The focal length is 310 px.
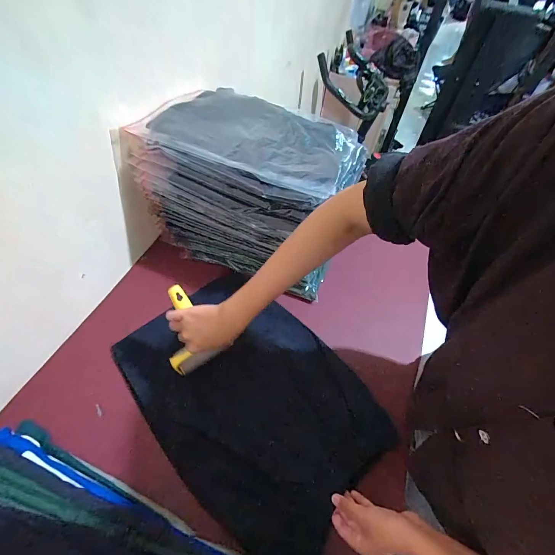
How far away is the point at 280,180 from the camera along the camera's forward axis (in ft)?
1.59

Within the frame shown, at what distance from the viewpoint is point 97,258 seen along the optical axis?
2.038 ft

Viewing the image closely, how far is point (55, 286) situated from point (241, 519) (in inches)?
19.81

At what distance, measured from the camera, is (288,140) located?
56.5cm

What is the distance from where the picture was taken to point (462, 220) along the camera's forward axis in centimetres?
26.0

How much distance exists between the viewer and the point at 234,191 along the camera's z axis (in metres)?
0.52

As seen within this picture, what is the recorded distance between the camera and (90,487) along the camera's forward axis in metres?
0.43

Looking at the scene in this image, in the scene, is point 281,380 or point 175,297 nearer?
point 175,297

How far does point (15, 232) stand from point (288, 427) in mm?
572

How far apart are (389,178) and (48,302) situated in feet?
1.98

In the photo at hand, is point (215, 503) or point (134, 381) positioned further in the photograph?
point (134, 381)

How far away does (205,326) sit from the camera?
45.2 cm

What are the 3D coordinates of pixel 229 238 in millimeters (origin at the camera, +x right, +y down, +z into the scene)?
(-100, -81, 634)

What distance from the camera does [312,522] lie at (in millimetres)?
443

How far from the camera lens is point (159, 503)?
1.436 feet

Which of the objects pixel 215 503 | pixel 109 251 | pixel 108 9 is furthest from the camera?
pixel 109 251

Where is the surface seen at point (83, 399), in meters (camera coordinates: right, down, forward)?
(-0.338, 0.212, 0.532)

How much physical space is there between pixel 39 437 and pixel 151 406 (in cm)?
16.9

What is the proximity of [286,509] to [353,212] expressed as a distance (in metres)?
0.44

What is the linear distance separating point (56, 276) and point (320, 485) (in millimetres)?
582

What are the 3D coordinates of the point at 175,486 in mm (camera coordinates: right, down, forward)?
(-152, 311, 456)

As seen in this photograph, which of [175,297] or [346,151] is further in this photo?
[346,151]

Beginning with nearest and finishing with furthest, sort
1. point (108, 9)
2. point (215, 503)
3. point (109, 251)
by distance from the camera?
1. point (215, 503)
2. point (108, 9)
3. point (109, 251)
